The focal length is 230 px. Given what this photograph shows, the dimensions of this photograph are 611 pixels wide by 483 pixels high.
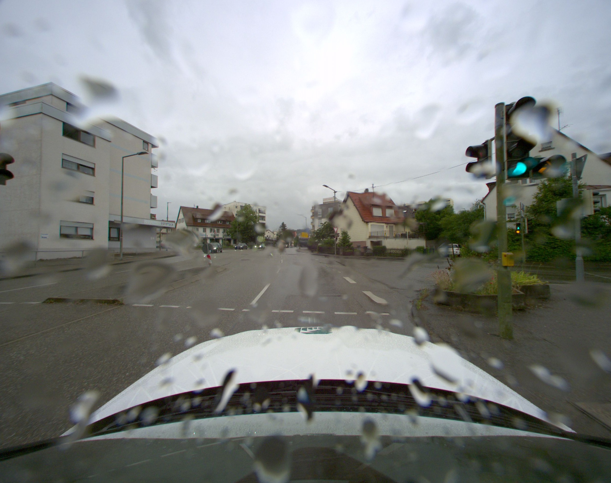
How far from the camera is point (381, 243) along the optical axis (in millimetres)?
28325

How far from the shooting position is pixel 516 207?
2001 cm

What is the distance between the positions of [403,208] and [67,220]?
56150 millimetres

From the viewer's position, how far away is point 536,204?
17475 mm

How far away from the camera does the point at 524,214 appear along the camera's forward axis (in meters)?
19.3

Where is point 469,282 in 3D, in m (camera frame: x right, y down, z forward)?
(4.03, 1.05, 5.77)

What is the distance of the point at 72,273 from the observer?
11.7 metres

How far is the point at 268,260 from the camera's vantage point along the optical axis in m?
19.2

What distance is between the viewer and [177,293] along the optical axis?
692 centimetres

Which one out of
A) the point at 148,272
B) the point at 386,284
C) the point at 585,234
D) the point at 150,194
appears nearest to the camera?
the point at 386,284

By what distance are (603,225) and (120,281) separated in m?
27.1

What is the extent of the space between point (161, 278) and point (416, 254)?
22288 mm

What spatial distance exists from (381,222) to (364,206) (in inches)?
129

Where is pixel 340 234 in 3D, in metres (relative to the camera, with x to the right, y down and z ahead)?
(4.93, -0.90, 36.23)

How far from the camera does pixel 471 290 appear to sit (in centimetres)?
497

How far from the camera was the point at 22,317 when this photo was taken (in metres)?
4.55

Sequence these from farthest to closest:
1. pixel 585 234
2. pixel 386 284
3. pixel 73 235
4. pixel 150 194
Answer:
pixel 150 194 → pixel 73 235 → pixel 585 234 → pixel 386 284

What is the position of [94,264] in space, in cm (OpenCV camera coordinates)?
(-1409, 157, 1499)

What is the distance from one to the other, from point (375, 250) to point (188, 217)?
207 feet

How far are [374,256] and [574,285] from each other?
56.5 feet

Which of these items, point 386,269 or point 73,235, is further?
point 73,235

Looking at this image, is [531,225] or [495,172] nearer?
[495,172]

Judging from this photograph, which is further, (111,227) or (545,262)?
(111,227)
